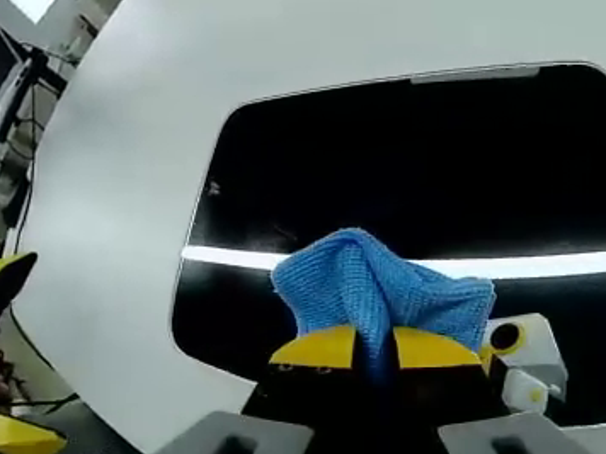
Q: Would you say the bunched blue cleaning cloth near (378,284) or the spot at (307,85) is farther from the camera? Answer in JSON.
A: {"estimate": "spot at (307,85)"}
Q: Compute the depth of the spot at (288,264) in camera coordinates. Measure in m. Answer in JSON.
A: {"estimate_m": 0.130}
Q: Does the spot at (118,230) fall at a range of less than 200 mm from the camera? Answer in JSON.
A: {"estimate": false}
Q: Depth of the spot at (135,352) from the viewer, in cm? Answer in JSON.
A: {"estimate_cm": 21.4}
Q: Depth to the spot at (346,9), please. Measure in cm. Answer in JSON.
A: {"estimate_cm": 22.1}
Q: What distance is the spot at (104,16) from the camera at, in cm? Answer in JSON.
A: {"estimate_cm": 325.2}
